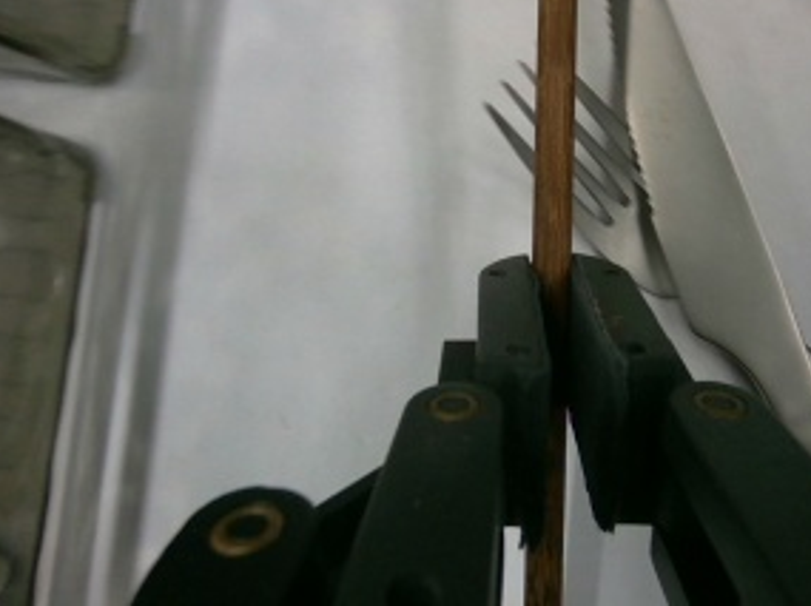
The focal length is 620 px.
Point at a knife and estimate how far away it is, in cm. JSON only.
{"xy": [712, 243], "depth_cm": 13.2}
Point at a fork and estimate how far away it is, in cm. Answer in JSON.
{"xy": [613, 200], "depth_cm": 13.8}
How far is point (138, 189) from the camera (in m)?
0.15
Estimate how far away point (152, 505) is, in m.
0.15
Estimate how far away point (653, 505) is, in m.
0.07
